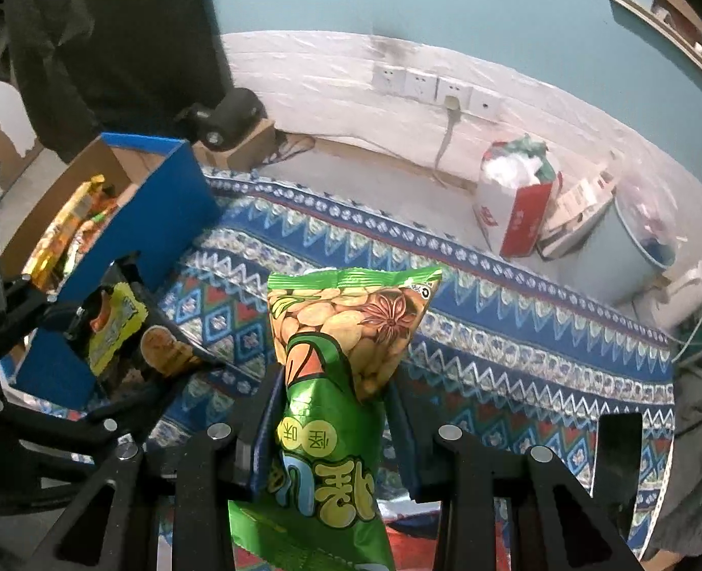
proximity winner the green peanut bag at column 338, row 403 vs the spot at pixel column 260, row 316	green peanut bag at column 338, row 403
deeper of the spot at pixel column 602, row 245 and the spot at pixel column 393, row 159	spot at pixel column 393, row 159
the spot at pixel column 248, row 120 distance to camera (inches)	34.1
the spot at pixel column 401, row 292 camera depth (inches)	4.6
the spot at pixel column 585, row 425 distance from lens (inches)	9.5
